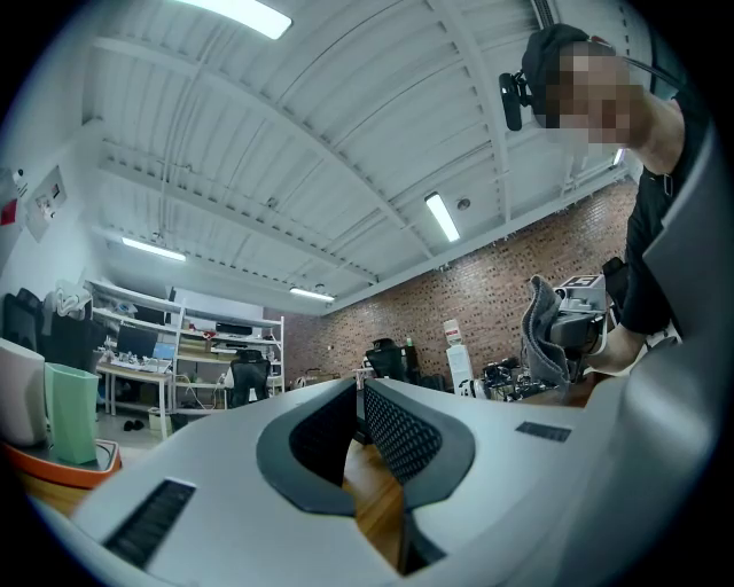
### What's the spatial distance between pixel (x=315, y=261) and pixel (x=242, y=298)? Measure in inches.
80.6 inches

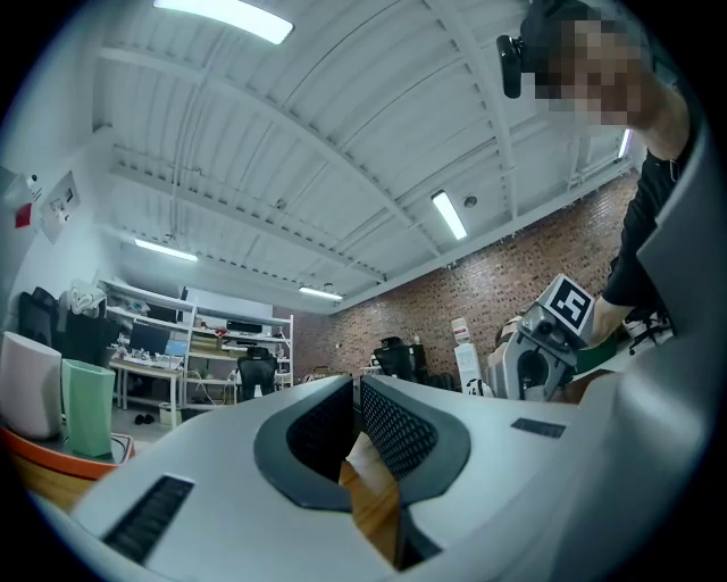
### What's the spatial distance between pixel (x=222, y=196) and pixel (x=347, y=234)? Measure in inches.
73.0 inches

